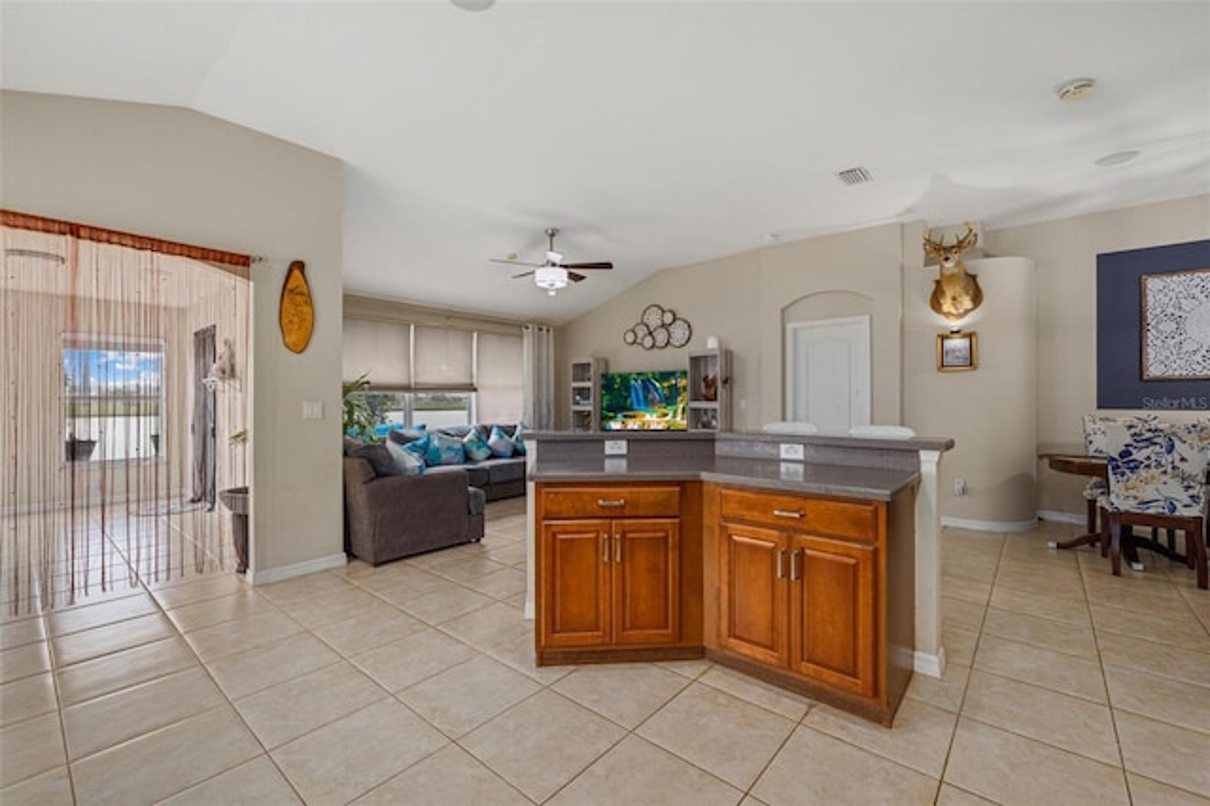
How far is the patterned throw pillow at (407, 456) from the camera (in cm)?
410.2
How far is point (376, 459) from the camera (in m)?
3.91
